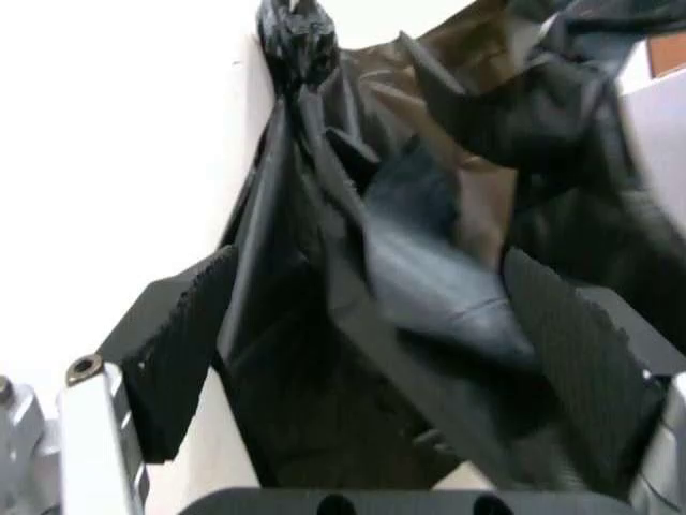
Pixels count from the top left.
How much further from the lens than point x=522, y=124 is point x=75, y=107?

About 1.3 in further away.

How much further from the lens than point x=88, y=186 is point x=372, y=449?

About 3.4 in further away.

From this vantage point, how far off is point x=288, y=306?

Looks like 10.4 in.

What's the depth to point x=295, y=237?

10.9 in or so.

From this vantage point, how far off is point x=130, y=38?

Somewhere near 9.4 in.

